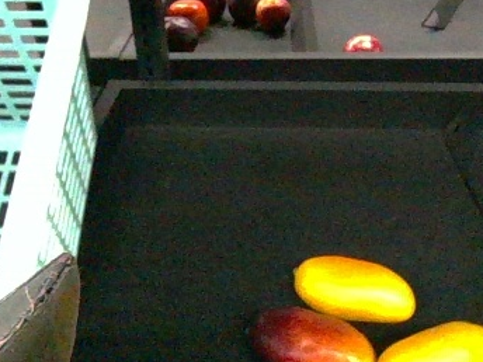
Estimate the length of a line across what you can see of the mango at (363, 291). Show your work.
Real size ≈ 12.5 cm
Endpoints: (294, 280), (414, 299)
Size in pixels = √((414 - 294)² + (299 - 280)²) = 121 px
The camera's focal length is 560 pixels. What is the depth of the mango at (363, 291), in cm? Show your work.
Distance from the camera = focal length × real size / size in pixels = 560 × 12.5 / 121 = 57.9 cm
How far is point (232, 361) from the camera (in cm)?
52.9
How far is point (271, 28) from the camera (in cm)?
109.0
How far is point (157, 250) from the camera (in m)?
0.662
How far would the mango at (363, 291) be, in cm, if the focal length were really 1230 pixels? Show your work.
Distance from the camera = focal length × real size / size in pixels = 1230 × 12.5 / 121 = 127.1 cm
